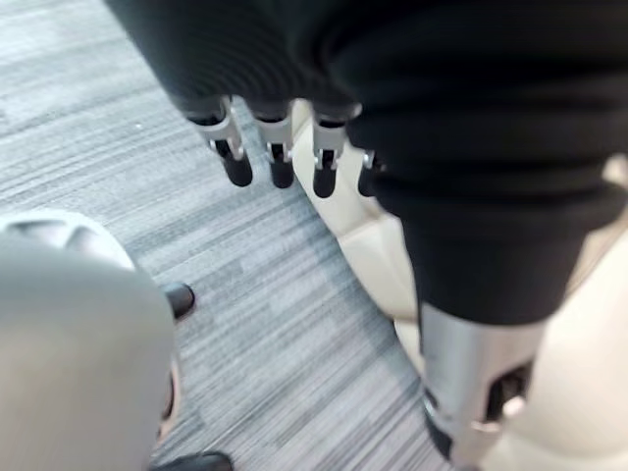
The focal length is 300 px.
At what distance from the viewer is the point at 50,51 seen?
52.0cm

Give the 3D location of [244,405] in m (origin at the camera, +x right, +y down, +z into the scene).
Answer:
(-0.146, 0.310, 0.569)

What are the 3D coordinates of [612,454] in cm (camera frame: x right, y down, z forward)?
(34.1, 24.7, 33.5)

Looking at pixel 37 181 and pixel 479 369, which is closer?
pixel 479 369

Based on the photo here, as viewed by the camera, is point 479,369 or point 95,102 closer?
point 479,369

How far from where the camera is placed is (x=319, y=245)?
0.669m

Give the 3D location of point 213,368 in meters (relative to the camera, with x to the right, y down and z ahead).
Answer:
(-0.203, 0.234, 0.558)

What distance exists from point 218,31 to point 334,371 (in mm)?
659

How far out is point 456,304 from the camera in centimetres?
6.7

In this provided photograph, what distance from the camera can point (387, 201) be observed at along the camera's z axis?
0.068 metres

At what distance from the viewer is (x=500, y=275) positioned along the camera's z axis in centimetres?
6.0

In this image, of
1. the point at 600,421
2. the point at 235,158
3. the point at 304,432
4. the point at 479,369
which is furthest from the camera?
the point at 304,432

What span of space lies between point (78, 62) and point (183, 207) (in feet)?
1.031

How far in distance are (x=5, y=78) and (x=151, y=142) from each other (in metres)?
0.244

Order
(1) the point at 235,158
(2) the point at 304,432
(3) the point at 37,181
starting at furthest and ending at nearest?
(2) the point at 304,432 → (3) the point at 37,181 → (1) the point at 235,158

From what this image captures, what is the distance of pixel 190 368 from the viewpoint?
0.545m

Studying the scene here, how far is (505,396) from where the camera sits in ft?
0.244

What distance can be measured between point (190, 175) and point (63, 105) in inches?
9.14

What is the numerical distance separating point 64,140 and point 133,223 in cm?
17.8

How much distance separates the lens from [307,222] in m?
0.667

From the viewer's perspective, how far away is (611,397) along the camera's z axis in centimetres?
33.5

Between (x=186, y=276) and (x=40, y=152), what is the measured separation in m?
0.313

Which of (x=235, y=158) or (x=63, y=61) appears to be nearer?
(x=235, y=158)
